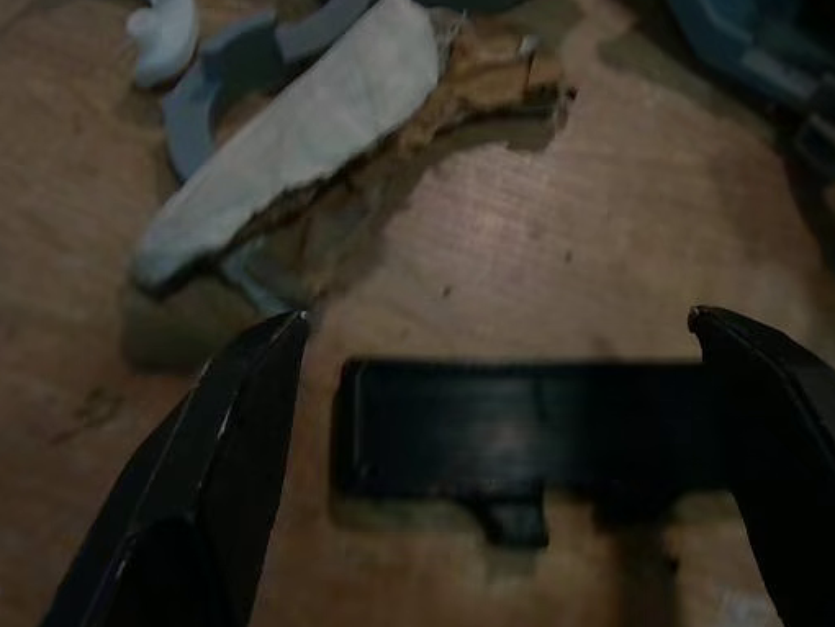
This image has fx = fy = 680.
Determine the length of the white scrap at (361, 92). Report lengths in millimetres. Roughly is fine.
81 millimetres
